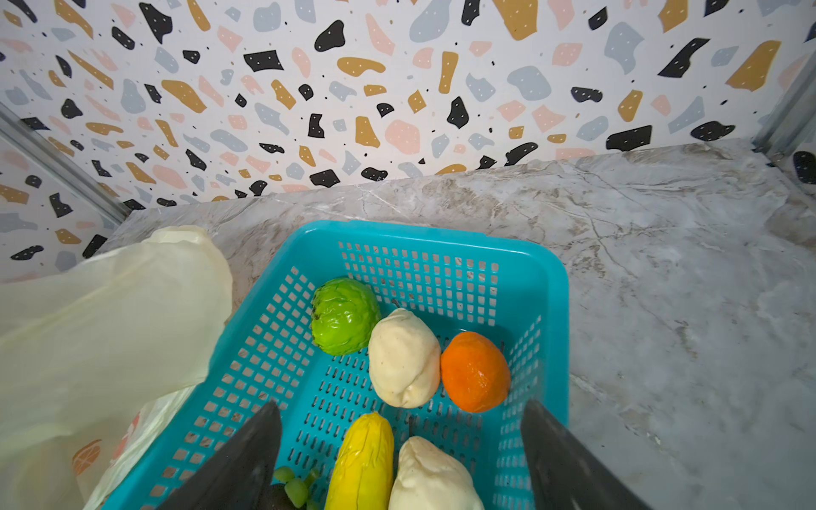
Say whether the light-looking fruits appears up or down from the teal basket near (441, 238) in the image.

down

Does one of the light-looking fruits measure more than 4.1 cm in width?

yes

